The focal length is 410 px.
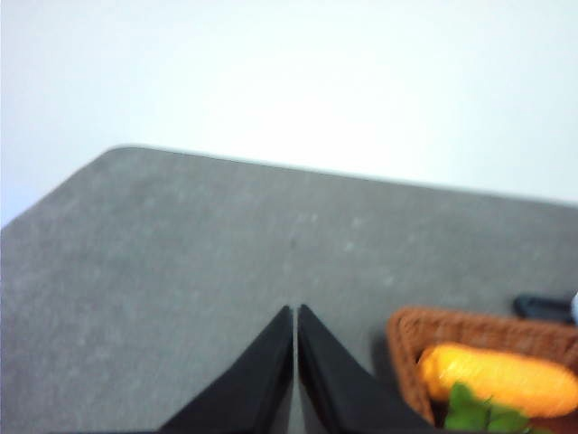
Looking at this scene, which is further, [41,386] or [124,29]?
[124,29]

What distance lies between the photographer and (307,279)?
48.7cm

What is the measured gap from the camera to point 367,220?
0.644 meters

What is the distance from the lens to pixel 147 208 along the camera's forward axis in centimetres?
58.1

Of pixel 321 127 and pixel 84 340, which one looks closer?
pixel 84 340

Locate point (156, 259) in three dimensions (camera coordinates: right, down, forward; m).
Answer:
(-0.168, 0.050, 0.482)

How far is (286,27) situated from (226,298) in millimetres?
479

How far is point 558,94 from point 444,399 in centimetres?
65.8

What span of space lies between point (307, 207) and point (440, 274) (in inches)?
8.95

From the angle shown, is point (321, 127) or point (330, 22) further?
point (321, 127)

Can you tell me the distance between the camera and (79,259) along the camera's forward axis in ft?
1.511

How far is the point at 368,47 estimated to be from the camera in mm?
703

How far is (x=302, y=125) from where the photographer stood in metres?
0.768

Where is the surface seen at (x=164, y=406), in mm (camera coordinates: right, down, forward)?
(-105, 147, 320)

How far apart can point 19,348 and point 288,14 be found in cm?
59.7

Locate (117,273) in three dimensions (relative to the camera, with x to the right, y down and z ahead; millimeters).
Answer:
(-199, 62, 449)

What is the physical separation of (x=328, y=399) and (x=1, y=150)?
36.70 inches

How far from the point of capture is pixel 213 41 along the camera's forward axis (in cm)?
70.1

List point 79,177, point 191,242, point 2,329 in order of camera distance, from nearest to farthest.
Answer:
point 2,329 < point 191,242 < point 79,177

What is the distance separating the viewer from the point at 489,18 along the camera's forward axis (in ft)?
2.230

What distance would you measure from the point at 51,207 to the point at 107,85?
29.2cm

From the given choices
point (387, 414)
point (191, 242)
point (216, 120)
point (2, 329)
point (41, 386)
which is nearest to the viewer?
point (387, 414)

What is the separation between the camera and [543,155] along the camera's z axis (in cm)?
79.4
